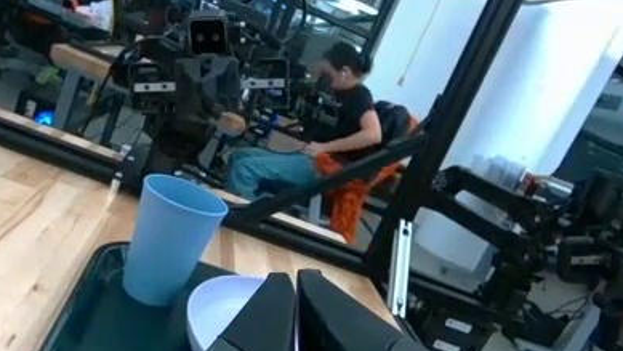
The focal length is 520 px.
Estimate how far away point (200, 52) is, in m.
0.60
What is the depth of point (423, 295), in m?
0.85
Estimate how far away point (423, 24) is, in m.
4.46
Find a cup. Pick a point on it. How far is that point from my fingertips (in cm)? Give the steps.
Where the fingertips would meet: pixel (293, 295), depth ≈ 11.0 cm
Cup: pixel (181, 212), depth ≈ 45.0 cm
Forward = object depth − fingertip depth = 45.0 − 11.0 = 34.0 cm
Right of the fingertips ≈ -6.5 cm
Down from the fingertips ≈ -1.2 cm
Distance = √(forward² + right² + down²) = √(34.0² + (-6.5)² + (-1.2)²) = 34.6 cm
